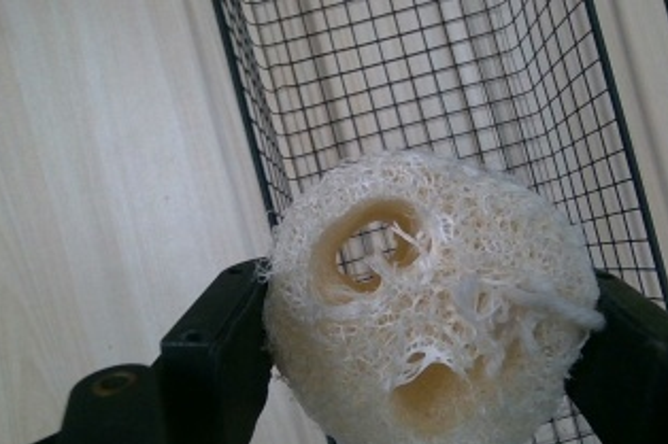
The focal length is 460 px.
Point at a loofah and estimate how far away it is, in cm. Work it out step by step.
Location: (426, 347)
Edges: (277, 230), (563, 384)
Size in pixels = sqrt((563 - 277)^2 + (384 - 230)^2) = 325 px
Physical size: about 5.3 cm
Depth = focal length * physical size / size in pixels = 460 * 5.3 / 325 = 7.5 cm
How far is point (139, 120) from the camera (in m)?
0.26
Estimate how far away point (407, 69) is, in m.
0.26
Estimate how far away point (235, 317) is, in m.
0.07
